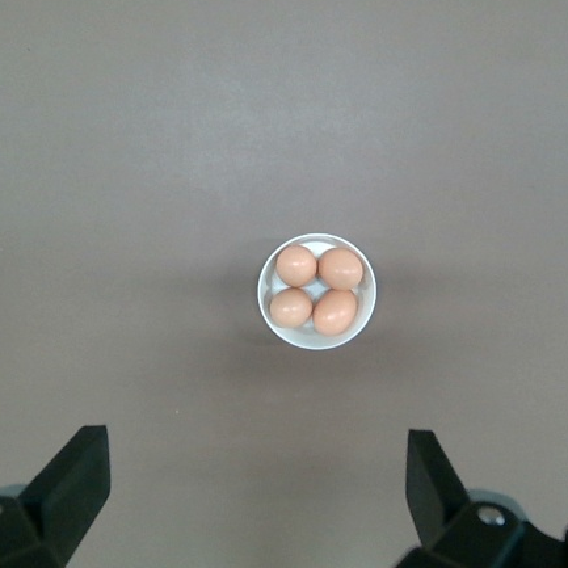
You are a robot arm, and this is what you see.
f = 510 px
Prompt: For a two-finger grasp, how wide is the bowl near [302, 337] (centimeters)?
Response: Roughly 12.2 cm.

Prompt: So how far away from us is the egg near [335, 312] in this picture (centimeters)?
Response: That's 51.8 cm.

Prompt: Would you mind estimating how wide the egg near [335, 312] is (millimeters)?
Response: 45 mm, roughly.

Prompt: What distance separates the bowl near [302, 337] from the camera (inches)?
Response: 20.8 in from the camera.

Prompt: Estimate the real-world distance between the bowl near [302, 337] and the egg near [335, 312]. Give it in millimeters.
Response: Somewhere around 44 mm.

